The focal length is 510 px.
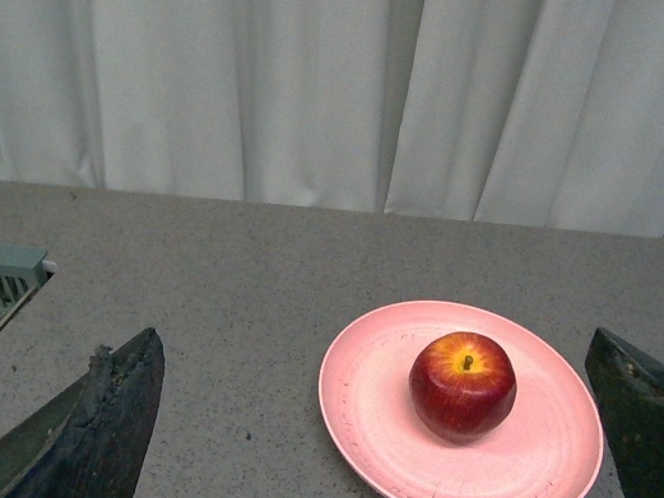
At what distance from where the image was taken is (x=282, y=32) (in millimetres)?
609

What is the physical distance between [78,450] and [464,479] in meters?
0.37

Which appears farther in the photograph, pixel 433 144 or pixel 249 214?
pixel 249 214

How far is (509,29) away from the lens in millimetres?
592

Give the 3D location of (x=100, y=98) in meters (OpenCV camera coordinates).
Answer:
(-0.311, -0.202, 0.674)

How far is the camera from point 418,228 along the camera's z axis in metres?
0.71

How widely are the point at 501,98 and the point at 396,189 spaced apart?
0.17m

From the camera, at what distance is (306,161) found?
2.290 feet

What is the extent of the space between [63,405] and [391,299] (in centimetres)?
50.7

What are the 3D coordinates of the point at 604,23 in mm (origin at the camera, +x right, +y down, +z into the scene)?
(304, -251, 569)

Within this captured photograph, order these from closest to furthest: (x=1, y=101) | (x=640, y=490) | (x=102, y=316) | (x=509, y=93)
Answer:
(x=640, y=490) < (x=102, y=316) < (x=509, y=93) < (x=1, y=101)

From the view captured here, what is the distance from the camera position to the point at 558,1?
1.818 ft

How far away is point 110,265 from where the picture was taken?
596 millimetres

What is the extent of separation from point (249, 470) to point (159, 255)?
0.32 metres

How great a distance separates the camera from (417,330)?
50.5 centimetres

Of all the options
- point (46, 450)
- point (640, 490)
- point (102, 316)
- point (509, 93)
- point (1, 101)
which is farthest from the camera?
point (1, 101)

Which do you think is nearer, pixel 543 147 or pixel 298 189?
pixel 543 147

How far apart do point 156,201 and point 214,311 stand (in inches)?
10.66

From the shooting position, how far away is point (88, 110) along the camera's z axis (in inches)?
27.56

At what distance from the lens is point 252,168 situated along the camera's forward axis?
28.35 inches

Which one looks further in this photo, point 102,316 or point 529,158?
point 529,158

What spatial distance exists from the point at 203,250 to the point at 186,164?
15.4 centimetres

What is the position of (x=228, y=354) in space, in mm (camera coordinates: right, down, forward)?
(-99, 101, 483)
